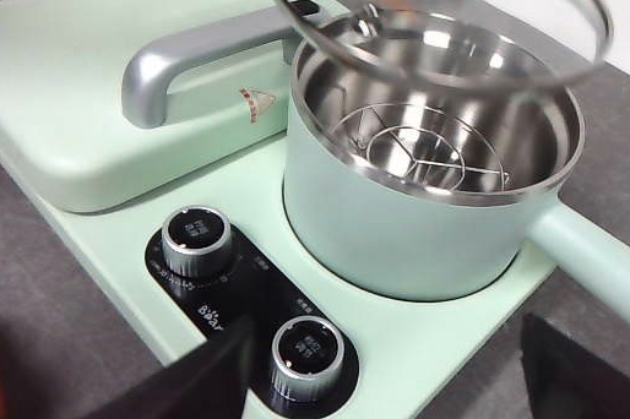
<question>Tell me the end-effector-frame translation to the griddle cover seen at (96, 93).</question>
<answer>Left 16 cm; up 2 cm; forward 21 cm</answer>
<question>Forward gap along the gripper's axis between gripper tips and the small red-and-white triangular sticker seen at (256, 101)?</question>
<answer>Approximately 23 cm</answer>
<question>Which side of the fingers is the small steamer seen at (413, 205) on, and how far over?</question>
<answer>Right 1 cm</answer>
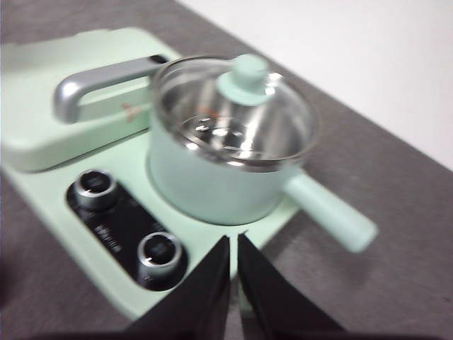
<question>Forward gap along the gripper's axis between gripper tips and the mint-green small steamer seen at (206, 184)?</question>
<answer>Approximately 14 cm</answer>
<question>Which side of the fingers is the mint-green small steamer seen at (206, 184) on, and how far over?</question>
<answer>Left 2 cm</answer>
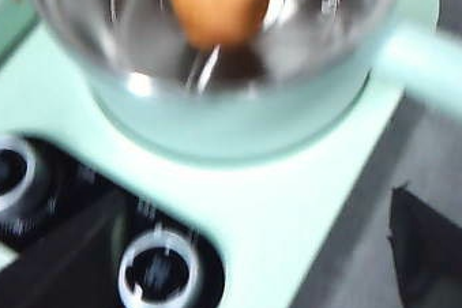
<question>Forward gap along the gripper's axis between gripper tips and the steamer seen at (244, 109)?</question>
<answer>Approximately 10 cm</answer>
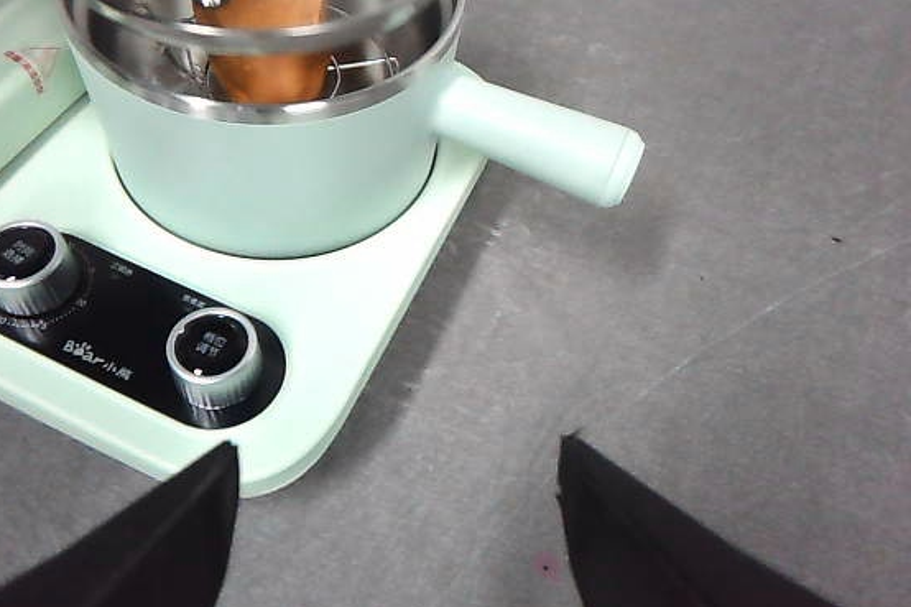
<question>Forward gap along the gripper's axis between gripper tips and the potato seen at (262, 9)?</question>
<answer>Approximately 19 cm</answer>
